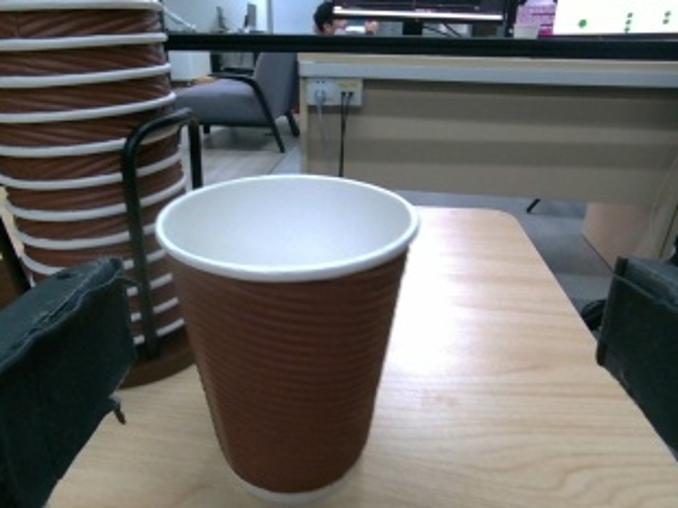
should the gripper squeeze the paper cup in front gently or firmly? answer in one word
gently

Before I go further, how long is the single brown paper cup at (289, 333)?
Looks like 12 centimetres.

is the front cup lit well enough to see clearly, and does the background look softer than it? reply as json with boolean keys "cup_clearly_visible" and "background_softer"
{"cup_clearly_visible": true, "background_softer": true}

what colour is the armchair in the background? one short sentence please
the armchair is grey.

